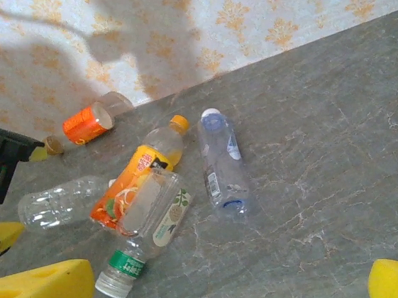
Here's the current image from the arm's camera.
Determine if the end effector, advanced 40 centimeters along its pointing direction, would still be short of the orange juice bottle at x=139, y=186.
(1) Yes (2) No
2

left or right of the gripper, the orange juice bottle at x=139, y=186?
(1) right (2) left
2

